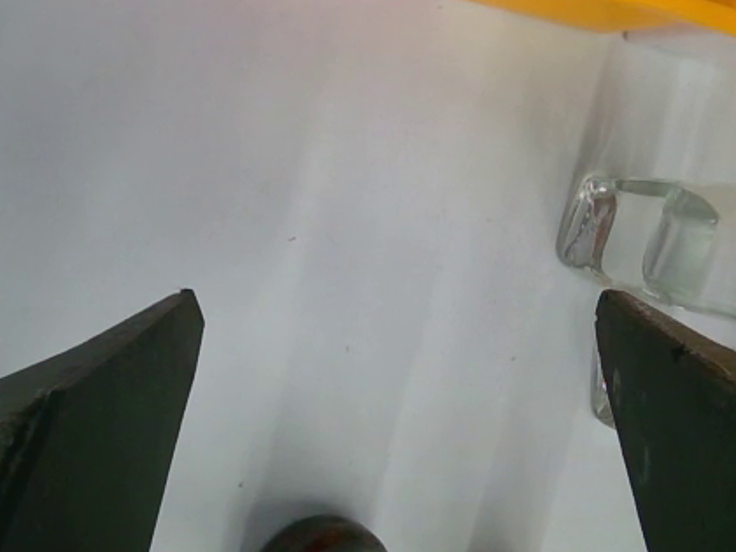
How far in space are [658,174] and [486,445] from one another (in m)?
0.182

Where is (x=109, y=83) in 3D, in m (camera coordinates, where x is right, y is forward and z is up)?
(-0.088, 0.234, 0.066)

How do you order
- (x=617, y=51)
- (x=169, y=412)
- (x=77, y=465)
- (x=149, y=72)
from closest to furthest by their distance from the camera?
(x=77, y=465) → (x=169, y=412) → (x=149, y=72) → (x=617, y=51)

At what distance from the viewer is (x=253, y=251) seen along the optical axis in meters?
0.271

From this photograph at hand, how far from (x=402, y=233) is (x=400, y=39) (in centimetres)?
8.4

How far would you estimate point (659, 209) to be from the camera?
0.316 meters

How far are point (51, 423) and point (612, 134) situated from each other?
0.332 metres

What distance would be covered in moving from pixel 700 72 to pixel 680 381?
0.348 metres

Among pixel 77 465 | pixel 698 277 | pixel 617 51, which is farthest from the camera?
pixel 617 51

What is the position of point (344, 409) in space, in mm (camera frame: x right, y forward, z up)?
(-10, 305, -58)

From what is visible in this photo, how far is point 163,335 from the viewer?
13.3 centimetres

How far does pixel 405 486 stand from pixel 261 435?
82mm

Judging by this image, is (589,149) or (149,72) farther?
(589,149)

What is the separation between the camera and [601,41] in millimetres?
344

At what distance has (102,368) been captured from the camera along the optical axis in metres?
0.107

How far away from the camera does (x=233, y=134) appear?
0.848 feet

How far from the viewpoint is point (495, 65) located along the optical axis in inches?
12.31

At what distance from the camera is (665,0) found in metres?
0.251

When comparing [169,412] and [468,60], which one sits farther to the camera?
[468,60]

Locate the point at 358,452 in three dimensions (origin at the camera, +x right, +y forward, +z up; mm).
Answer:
(-4, 313, -79)

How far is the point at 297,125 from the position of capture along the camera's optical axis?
270mm

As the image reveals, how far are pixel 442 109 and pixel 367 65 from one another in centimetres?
4.2

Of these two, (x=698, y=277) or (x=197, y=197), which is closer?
(x=197, y=197)
